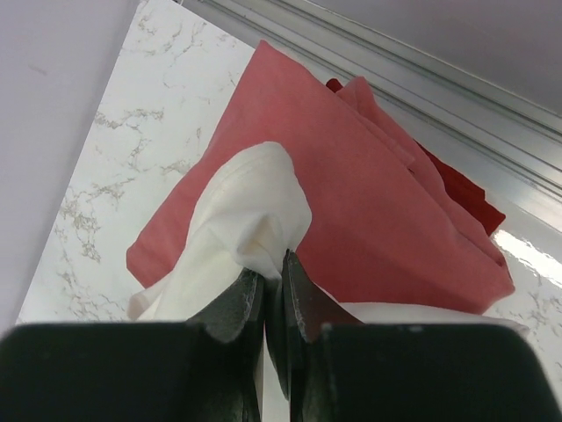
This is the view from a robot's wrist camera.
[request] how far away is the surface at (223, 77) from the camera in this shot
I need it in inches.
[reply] 15.3 inches.
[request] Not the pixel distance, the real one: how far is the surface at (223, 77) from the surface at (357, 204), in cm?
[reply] 25.1 centimetres.
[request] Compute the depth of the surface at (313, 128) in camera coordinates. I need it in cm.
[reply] 23.3 centimetres.
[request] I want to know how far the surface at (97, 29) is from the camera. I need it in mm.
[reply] 450 millimetres.
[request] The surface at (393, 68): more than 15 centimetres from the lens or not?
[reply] Yes.
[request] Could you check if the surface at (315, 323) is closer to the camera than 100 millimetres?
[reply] Yes.
